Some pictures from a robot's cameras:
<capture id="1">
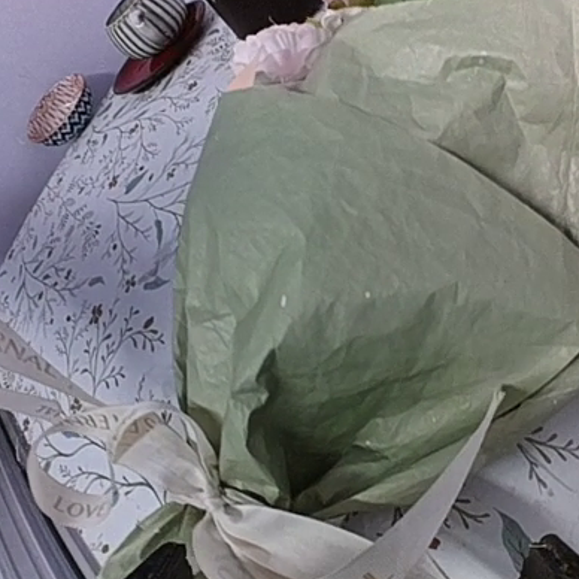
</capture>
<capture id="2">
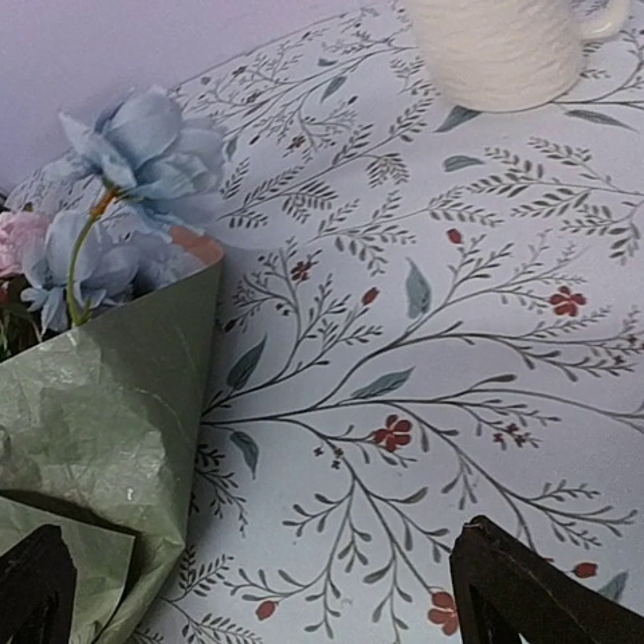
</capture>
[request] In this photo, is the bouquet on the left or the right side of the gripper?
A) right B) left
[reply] B
